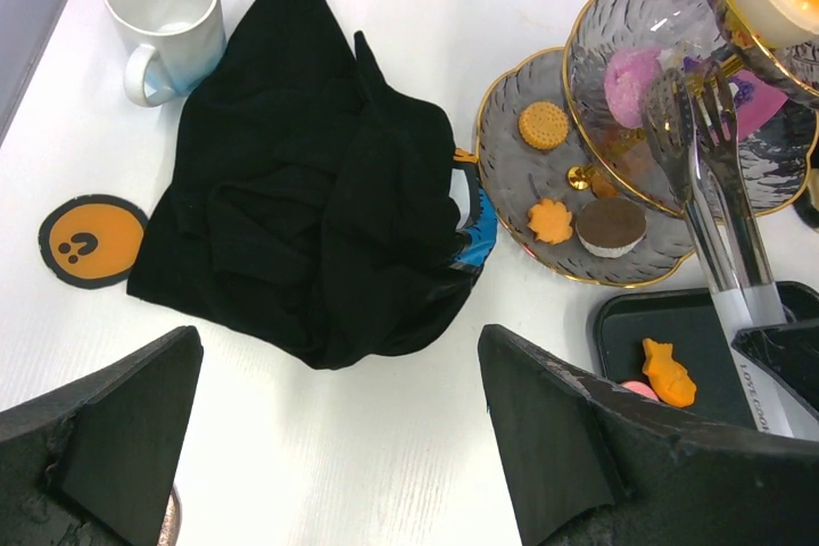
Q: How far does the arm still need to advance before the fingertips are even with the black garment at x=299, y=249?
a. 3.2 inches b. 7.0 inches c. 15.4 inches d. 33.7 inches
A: b
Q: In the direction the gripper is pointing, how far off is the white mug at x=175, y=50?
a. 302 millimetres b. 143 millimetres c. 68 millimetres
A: a
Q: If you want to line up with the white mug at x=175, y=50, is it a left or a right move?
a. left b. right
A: a
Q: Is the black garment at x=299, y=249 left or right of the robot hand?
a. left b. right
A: a
